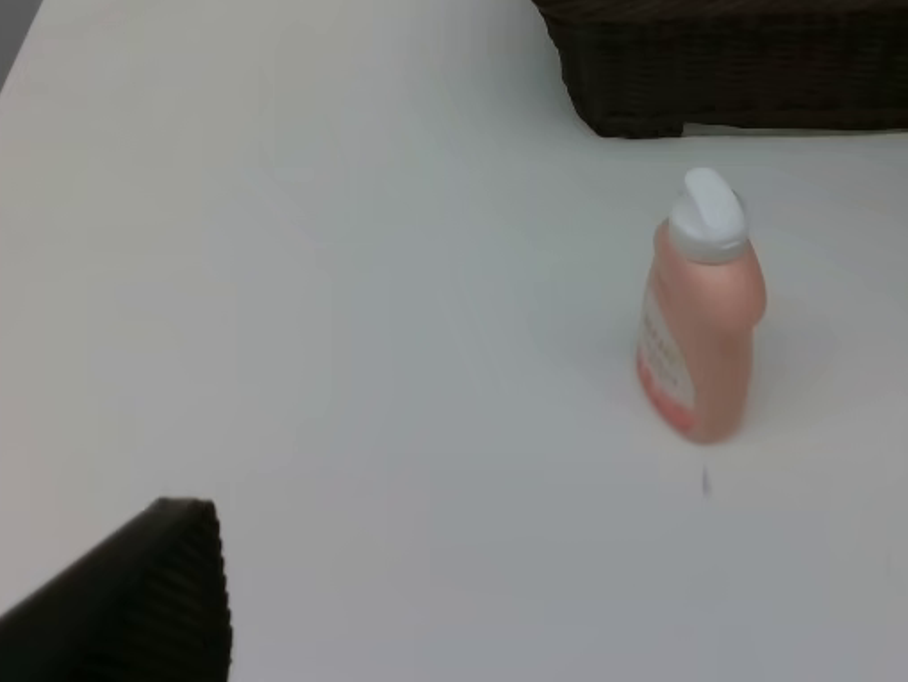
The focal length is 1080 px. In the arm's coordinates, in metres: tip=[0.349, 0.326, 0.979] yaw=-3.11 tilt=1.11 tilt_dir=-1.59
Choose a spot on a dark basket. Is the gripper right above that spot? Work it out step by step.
Dark basket: at (776, 40)
Where the gripper would land: below the image
Gap right in the image ≈ 0.114 m
Gap up in the image ≈ 0.330 m
Image right, in the arm's axes = (cos(yaw), sin(yaw)) = (cos(-3.11), sin(-3.11)) = (-1.000, -0.032)
Image up, in the arm's axes = (-sin(yaw), cos(yaw)) = (0.032, -1.000)
Move = gap right × image right + gap up × image up = 0.114 × (-1.000, -0.032) + 0.330 × (0.032, -1.000) = (-0.103, -0.334) m
New position = tip + move = (0.349, 0.326) + (-0.103, -0.334) = (0.246, -0.008) m
Length of the move = √((-0.103)² + (-0.334)²) = 0.350 m
Lined up (within 0.02 m)? 0.350 ≥ 0.02, so no
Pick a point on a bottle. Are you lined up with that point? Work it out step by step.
Bottle: at (703, 309)
Where the gripper would land: below the image
Gap right in the image ≈ 0.063 m
Gap up in the image ≈ 0.166 m
Image right, in the arm's axes = (cos(yaw), sin(yaw)) = (cos(-3.11), sin(-3.11)) = (-1.000, -0.032)
Image up, in the arm's axes = (-sin(yaw), cos(yaw)) = (0.032, -1.000)
Move = gap right × image right + gap up × image up = 0.063 × (-1.000, -0.032) + 0.166 × (0.032, -1.000) = (-0.058, -0.168) m
New position = tip + move = (0.349, 0.326) + (-0.058, -0.168) = (0.291, 0.158) m
Length of the move = √((-0.058)² + (-0.168)²) = 0.178 m
Lined up (within 0.02 m)? 0.178 ≥ 0.02, so no
